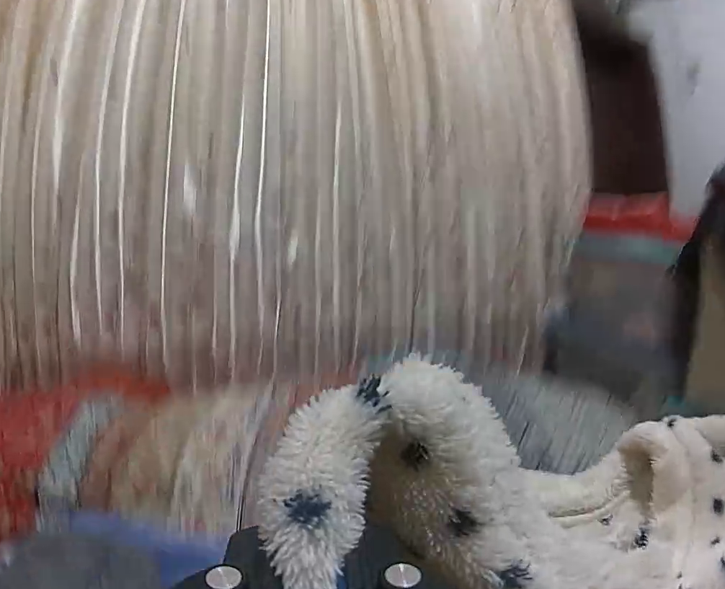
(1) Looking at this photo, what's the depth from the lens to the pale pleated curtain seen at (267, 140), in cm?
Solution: Close to 129.3 cm.
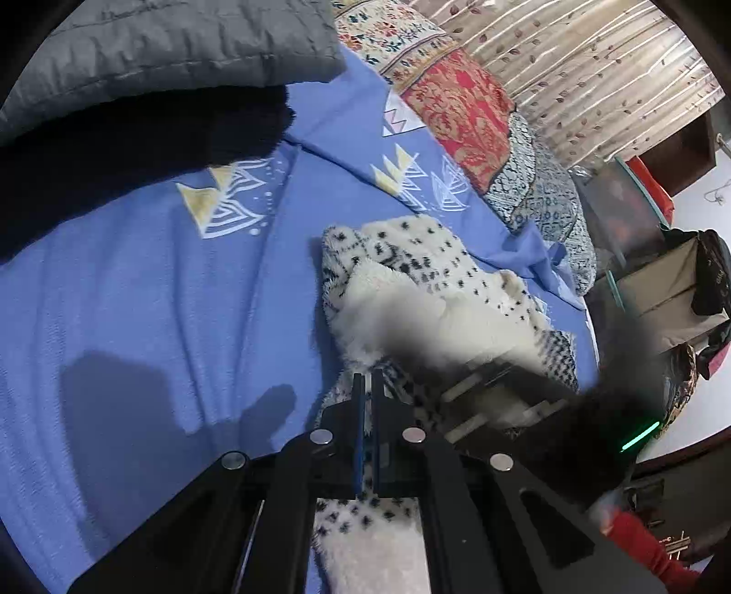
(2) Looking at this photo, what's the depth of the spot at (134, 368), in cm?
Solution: Close to 12.6 cm.
